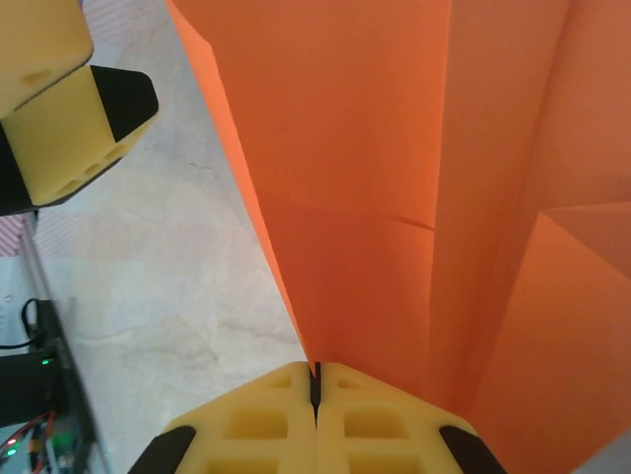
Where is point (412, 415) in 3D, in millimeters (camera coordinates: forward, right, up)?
(66, 18, -30)

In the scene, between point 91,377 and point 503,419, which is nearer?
point 503,419

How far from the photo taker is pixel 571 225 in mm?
93

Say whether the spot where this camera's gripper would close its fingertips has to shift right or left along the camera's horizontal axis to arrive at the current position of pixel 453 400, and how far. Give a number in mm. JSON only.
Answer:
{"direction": "right", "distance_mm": 38}

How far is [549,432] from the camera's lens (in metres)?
0.093

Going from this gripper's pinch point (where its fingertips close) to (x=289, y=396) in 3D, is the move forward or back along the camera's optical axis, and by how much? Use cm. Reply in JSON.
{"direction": "back", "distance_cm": 2.0}

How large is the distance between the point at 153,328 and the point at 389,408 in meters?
0.223

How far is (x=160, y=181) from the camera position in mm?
264

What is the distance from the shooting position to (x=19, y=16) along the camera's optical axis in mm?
74

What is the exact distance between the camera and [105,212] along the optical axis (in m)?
0.334

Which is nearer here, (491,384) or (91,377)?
(491,384)

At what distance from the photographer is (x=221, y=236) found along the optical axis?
0.679 feet

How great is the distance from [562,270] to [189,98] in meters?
0.224

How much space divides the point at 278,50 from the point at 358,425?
0.091 m

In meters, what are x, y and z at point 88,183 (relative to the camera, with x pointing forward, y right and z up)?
(0.167, -0.096, 0.024)

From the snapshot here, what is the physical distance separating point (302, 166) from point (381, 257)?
0.105ft

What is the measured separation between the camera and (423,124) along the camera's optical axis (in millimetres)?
107

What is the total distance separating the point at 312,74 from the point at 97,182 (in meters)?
0.320

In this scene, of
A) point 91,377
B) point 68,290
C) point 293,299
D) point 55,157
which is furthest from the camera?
point 68,290

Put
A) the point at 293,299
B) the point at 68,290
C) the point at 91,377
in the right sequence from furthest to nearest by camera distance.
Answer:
the point at 68,290, the point at 91,377, the point at 293,299

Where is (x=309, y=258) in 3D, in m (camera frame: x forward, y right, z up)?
(0.100, 0.000, -0.005)

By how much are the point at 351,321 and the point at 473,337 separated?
0.035 m

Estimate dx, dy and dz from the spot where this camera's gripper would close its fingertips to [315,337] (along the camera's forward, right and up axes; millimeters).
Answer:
(4, 0, 11)

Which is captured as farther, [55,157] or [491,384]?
[55,157]

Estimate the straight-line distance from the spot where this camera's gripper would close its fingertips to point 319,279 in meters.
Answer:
0.025

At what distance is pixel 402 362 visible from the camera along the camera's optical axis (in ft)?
0.342

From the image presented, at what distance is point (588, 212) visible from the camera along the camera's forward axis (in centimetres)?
9.1
